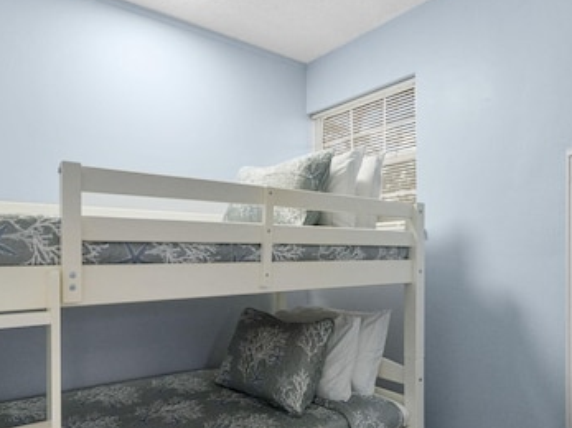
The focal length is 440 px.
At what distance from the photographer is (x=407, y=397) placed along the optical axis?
2.05 meters

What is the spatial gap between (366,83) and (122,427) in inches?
95.7

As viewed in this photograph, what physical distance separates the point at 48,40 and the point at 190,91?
82 centimetres

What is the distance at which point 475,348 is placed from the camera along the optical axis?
7.44 ft

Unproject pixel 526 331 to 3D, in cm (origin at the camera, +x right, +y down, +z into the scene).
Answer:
(110, 55, 209)

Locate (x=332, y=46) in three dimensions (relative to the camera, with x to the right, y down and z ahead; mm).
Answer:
(301, -1135, 3177)

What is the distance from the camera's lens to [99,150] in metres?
2.35

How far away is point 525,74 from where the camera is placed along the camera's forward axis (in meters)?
2.21

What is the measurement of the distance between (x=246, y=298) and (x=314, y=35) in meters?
1.78

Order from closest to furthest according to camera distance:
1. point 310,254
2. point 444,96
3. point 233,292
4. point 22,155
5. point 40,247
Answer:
point 40,247 → point 233,292 → point 310,254 → point 22,155 → point 444,96

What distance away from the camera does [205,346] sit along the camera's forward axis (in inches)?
104

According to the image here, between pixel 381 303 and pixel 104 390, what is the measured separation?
165 cm

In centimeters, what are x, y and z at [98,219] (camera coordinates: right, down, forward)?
(-50, 2, 113)

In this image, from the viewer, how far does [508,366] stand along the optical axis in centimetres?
213

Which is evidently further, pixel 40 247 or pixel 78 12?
pixel 78 12

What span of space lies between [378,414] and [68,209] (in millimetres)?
1527

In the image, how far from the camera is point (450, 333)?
237cm

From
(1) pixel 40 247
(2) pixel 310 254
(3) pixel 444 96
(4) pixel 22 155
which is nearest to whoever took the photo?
(1) pixel 40 247

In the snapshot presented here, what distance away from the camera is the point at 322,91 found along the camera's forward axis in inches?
130

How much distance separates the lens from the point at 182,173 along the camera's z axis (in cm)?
270

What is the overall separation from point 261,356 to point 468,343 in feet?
3.59

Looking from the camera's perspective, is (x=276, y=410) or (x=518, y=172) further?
(x=518, y=172)

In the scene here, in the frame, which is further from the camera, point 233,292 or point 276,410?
point 276,410
